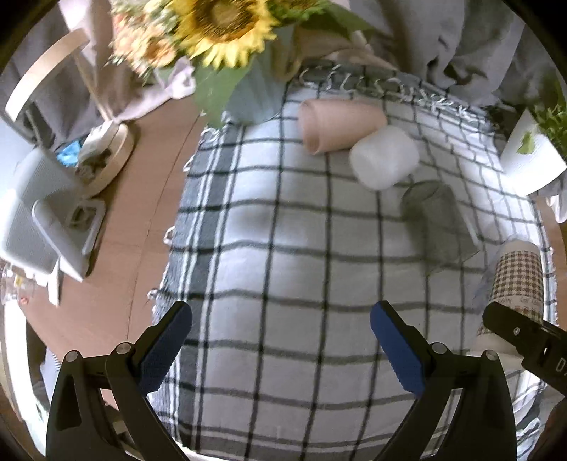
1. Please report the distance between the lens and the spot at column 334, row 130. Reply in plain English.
The camera is separated from the spot at column 334, row 130 by 22.2 cm.
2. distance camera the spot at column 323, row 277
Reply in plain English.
Looking through the camera, the spot at column 323, row 277 is about 21.8 cm away.
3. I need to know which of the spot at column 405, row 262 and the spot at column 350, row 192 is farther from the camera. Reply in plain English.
Out of the spot at column 405, row 262 and the spot at column 350, row 192, the one further from the camera is the spot at column 350, row 192.
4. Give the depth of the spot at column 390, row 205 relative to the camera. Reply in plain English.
The spot at column 390, row 205 appears at a camera distance of 24.0 cm.
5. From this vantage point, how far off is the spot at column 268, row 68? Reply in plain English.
Seen from the camera, the spot at column 268, row 68 lies at a depth of 20.7 cm.
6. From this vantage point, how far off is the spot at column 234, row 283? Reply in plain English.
The estimated depth of the spot at column 234, row 283 from the camera is 22.2 cm.
